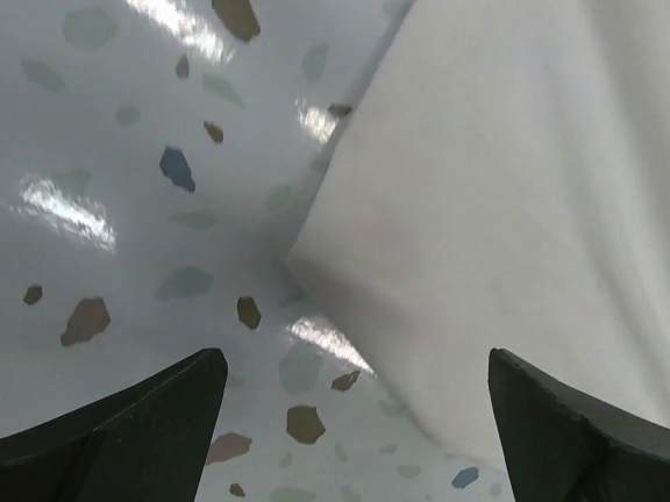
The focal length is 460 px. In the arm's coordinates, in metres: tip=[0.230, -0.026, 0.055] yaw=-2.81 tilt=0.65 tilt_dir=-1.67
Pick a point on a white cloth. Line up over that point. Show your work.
White cloth: pixel (530, 196)
Where the gripper would land: (327, 316)
Error right in the image ≈ 0.093 m
Error up in the image ≈ 0.047 m
Image right, in the arm's axes = (cos(yaw), sin(yaw)) = (cos(-2.81), sin(-2.81)) = (-0.946, -0.326)
Image up, in the arm's axes = (-sin(yaw), cos(yaw)) = (0.326, -0.946)
Move = error right * image right + error up * image up = 0.093 * (-0.946, -0.326) + 0.047 * (0.326, -0.946) = (-0.073, -0.075) m
New position = tip + move = (0.230, -0.026) + (-0.073, -0.075) = (0.157, -0.101) m
Distance to move = sqrt((-0.073)^2 + (-0.075)^2) = 0.105 m
Lined up before moving (within 0.02 m)? 0.105 >= 0.02, so no
